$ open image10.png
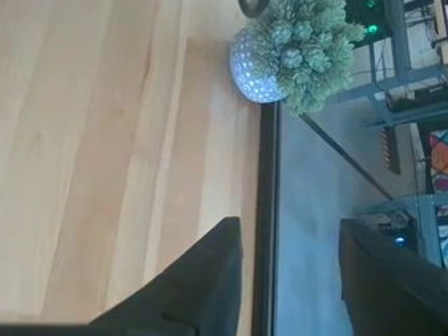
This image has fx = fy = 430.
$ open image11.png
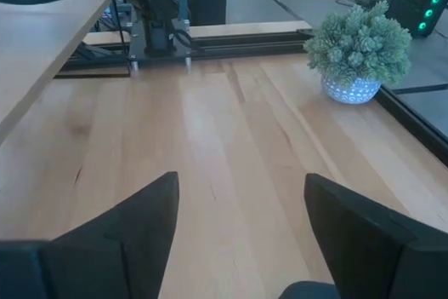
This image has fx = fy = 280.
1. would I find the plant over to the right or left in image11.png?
Right.
